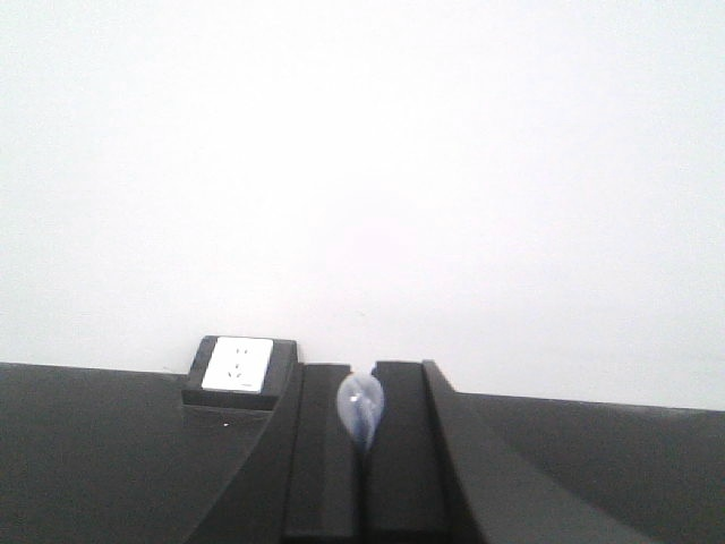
Measured in 3D, the distance from the spot at (159, 132) to the spot at (499, 329) is 53.7 cm.
Of the spot at (159, 132) and the spot at (717, 96), the more remote from the camera is the spot at (159, 132).
The spot at (499, 329) lies at roughly 76.8 cm from the camera.
Of the two, the spot at (134, 337) and the spot at (104, 459), the one nearest the camera is the spot at (104, 459).
The distance from the camera to the spot at (25, 379) is 84.6 cm.
